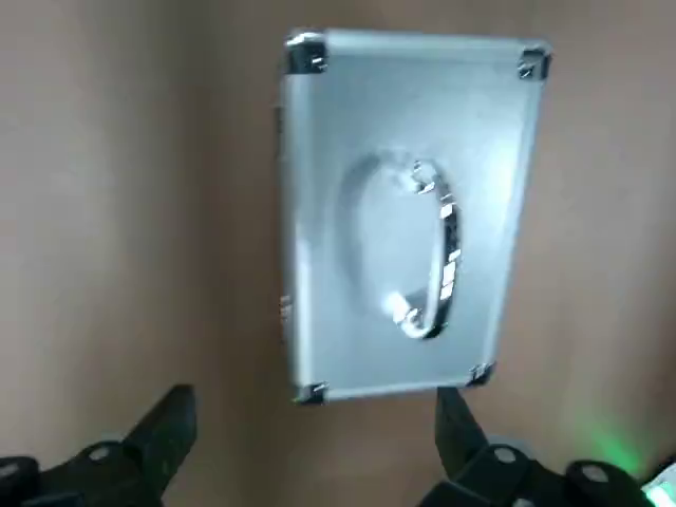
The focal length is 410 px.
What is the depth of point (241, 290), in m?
0.423
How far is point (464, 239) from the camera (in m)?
0.274
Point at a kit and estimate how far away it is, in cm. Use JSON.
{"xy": [407, 211], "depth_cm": 25.9}
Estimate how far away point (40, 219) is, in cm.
36.5
